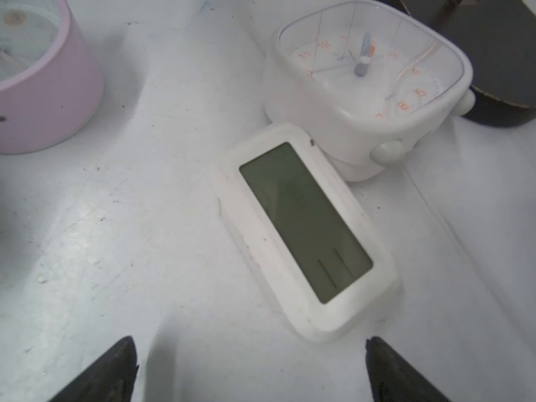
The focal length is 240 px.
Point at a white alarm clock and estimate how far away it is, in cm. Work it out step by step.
Location: (368, 79)
Edge pixels: (288, 23), (427, 134)
Size in the image = sqrt((427 - 288)^2 + (134 - 23)^2) = 178 px
Physical size: about 9.3 cm
Depth = focal length * physical size / size in the image = 240 * 9.3 / 178 = 12.5 cm
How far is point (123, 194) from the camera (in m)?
0.12
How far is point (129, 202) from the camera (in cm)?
12.4
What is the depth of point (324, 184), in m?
0.11
